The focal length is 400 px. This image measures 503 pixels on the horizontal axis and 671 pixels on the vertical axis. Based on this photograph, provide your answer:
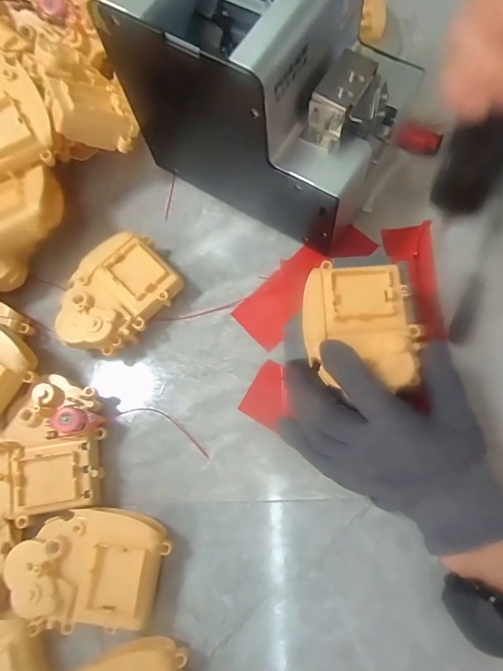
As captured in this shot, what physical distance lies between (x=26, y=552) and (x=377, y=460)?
0.240m

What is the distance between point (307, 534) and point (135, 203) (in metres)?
0.319

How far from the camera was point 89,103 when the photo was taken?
33.1 cm

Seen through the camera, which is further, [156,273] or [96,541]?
[156,273]

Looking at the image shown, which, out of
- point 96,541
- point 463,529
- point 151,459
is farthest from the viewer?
point 151,459

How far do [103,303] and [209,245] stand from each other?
104mm

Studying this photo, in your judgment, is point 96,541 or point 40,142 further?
point 40,142

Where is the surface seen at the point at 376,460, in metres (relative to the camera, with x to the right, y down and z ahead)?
(0.078, 0.078, 0.243)

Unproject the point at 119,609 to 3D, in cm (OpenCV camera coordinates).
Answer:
(-8.6, 17.7, 25.3)

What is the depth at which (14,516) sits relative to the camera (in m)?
0.280

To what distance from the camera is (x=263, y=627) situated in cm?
26.6

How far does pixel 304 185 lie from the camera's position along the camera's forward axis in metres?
0.279

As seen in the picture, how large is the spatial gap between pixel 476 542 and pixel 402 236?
0.775 feet

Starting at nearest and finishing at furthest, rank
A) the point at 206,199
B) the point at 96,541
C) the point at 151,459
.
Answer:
the point at 96,541
the point at 151,459
the point at 206,199

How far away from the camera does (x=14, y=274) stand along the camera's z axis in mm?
336

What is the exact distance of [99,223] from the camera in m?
0.377

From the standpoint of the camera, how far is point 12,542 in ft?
0.911

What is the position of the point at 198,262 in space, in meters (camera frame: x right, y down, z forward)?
(-0.046, -0.064, 0.359)

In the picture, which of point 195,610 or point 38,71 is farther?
point 38,71

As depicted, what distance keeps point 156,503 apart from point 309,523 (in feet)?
0.378

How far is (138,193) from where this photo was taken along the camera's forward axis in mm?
381

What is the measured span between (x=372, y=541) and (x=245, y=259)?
9.59 inches

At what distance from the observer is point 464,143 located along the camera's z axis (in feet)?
0.627
